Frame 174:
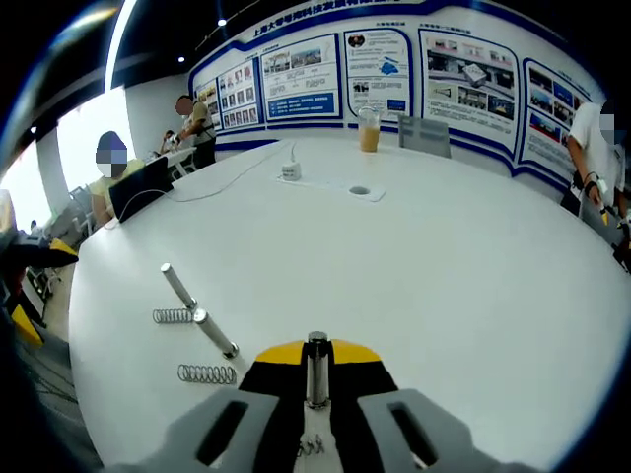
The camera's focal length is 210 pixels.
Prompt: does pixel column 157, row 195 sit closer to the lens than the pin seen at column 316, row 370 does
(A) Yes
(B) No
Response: (B)

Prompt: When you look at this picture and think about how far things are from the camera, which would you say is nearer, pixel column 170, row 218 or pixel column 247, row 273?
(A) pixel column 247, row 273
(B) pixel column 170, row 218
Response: (A)

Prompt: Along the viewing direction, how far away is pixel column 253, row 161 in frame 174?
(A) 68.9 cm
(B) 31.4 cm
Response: (A)

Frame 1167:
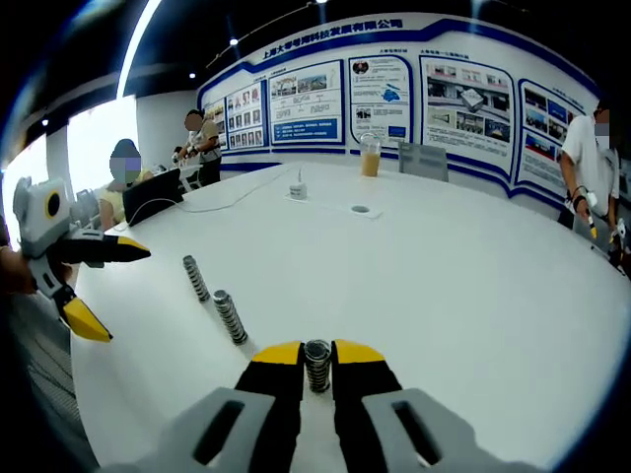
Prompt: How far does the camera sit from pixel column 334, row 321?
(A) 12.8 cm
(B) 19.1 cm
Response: (B)

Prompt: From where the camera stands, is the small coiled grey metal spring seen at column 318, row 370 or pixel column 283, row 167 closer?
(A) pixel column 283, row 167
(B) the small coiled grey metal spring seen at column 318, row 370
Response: (B)

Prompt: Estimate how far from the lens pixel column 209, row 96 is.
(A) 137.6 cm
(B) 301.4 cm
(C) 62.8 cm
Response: (B)

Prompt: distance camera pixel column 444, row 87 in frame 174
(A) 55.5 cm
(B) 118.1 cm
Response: (B)

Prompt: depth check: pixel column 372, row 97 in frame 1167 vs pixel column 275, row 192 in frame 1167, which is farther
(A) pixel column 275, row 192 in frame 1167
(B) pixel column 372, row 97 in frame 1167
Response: (B)

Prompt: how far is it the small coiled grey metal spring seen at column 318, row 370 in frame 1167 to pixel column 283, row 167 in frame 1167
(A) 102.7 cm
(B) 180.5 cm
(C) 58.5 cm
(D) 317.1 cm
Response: (A)

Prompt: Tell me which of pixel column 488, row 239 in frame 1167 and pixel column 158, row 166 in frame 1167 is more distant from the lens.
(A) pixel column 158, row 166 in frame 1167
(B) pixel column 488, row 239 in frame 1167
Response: (A)

